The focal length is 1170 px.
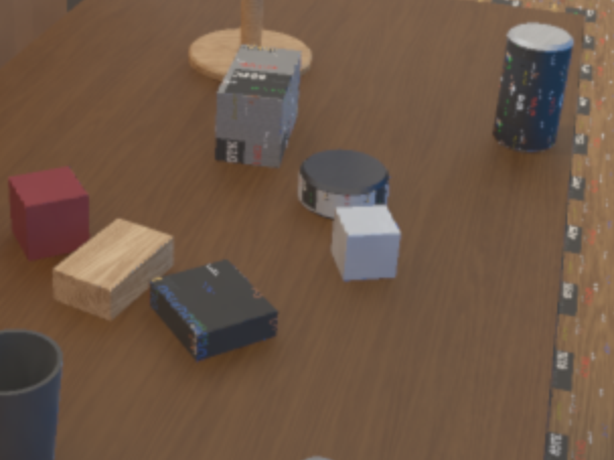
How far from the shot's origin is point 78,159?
1158 mm

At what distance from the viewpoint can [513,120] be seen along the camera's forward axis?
1214 mm

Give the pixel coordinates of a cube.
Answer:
[365, 242]

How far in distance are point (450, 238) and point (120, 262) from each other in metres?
0.310

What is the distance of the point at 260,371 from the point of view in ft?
2.929

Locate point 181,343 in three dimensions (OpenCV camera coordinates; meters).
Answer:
(-0.098, 0.088, 0.914)

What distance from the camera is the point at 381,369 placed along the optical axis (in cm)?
90.5

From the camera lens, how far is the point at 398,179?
3.822ft

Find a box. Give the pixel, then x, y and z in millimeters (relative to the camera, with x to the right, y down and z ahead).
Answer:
(258,106), at (-47, -121, 1136)

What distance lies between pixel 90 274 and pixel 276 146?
29.0 centimetres

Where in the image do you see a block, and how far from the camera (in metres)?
(112, 268), 0.943 metres

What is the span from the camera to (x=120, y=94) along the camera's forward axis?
50.89 inches

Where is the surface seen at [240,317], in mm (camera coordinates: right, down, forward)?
(-52, 67, 907)

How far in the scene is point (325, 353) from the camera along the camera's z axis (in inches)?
36.12

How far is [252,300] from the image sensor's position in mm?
926

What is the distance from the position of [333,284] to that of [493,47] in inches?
23.25
